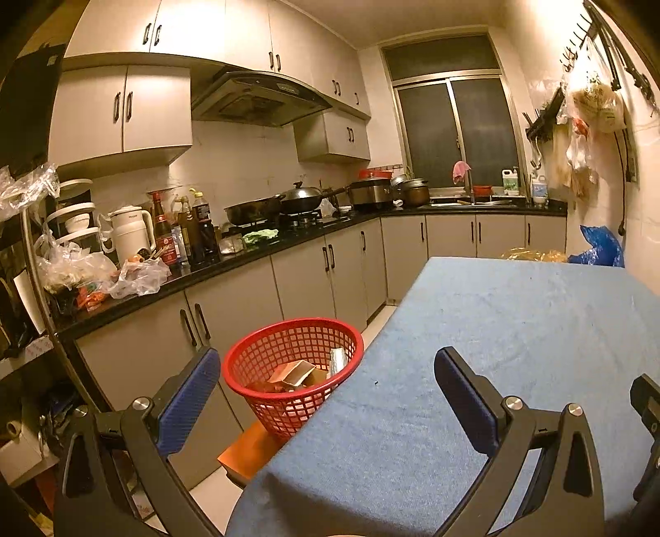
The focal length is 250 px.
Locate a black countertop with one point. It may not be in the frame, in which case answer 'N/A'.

(264, 248)

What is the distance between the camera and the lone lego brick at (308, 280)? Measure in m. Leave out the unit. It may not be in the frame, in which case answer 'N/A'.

N/A

